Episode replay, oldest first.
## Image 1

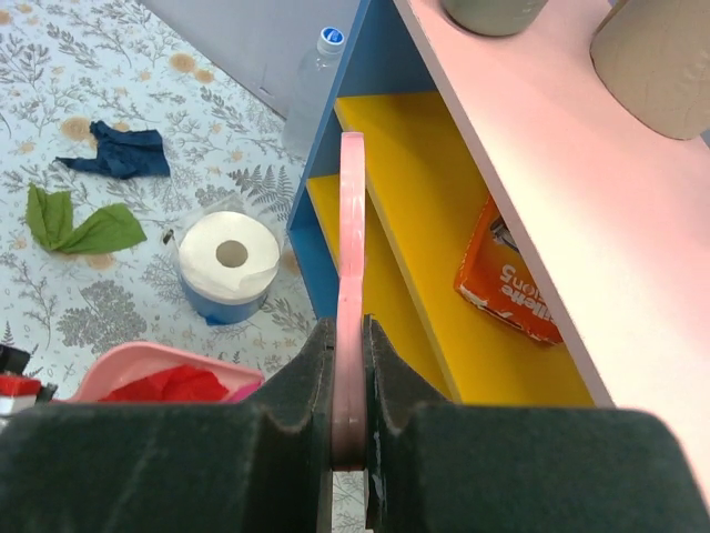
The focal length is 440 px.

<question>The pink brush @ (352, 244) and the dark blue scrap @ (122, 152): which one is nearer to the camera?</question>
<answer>pink brush</answer>
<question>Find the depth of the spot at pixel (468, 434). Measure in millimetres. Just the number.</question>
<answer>33</answer>
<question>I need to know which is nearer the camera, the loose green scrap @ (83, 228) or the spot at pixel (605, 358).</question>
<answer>spot at pixel (605, 358)</answer>
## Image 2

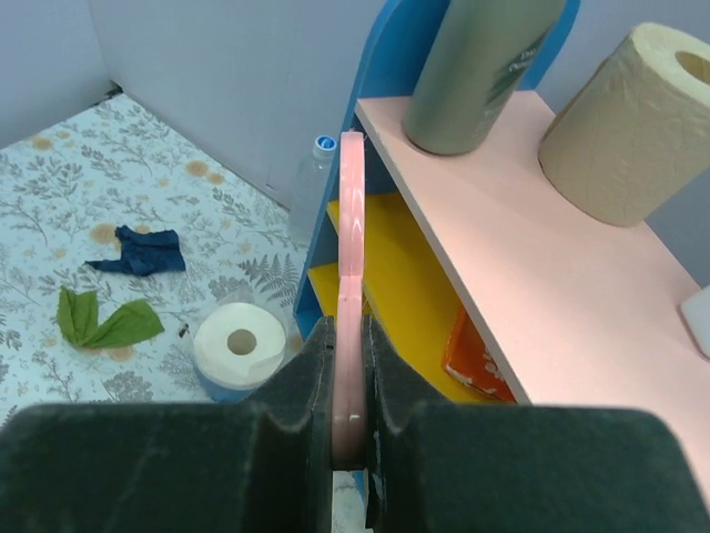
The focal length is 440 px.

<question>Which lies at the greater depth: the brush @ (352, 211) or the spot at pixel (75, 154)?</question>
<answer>spot at pixel (75, 154)</answer>
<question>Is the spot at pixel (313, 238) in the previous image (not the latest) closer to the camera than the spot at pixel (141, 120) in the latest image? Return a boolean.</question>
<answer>True</answer>
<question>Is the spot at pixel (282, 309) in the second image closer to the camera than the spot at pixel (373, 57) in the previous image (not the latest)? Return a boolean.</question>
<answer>False</answer>
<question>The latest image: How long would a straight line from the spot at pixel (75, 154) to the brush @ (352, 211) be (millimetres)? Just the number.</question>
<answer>783</answer>
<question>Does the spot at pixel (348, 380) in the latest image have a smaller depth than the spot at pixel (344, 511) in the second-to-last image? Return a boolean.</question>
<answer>True</answer>
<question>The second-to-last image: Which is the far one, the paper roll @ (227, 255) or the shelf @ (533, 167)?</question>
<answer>paper roll</answer>
